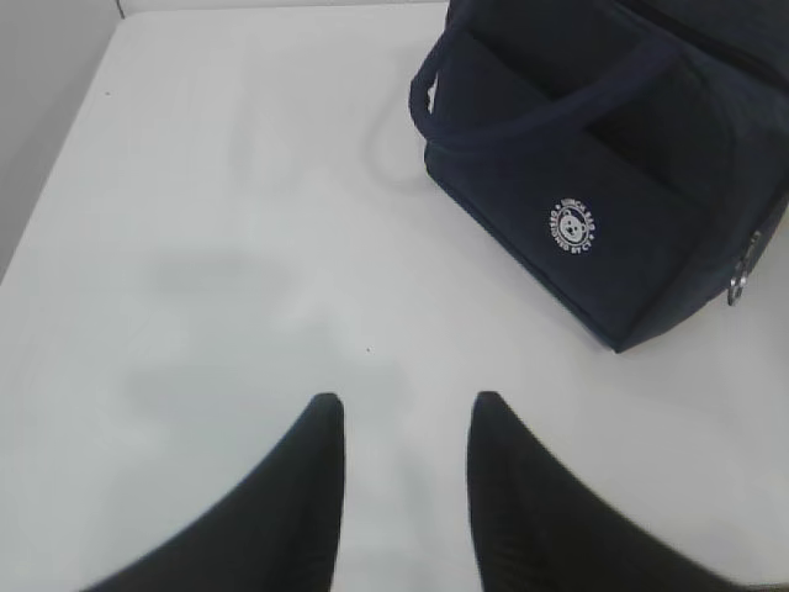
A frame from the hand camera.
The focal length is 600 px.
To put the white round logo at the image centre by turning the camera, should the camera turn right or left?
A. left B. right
B.
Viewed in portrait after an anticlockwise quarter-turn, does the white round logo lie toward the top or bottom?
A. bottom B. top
B.
